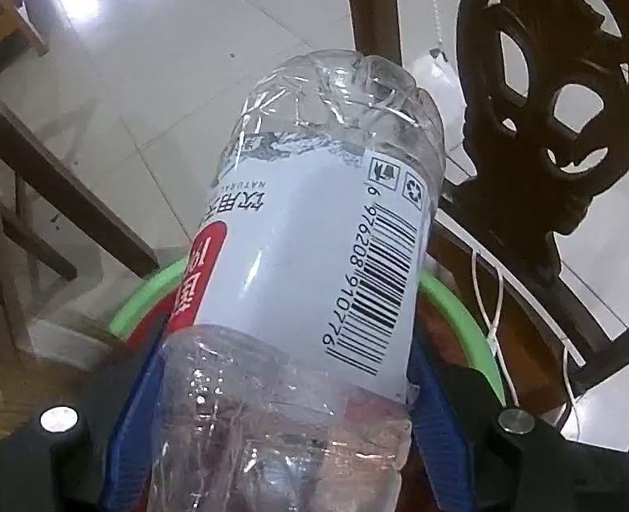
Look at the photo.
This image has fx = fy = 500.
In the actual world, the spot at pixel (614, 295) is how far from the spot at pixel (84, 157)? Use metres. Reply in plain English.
The spot at pixel (614, 295) and the spot at pixel (84, 157) are 1.465 metres apart.
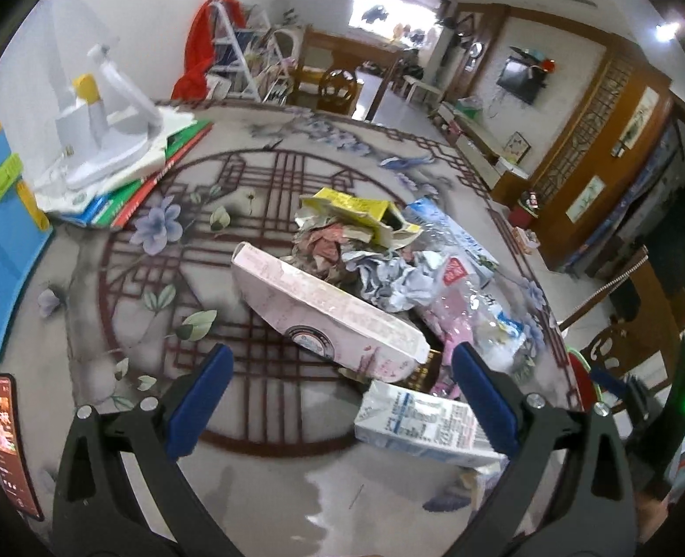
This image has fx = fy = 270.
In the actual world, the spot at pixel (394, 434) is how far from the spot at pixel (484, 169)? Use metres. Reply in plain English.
The spot at pixel (394, 434) and the spot at pixel (484, 169) are 2.903 metres apart.
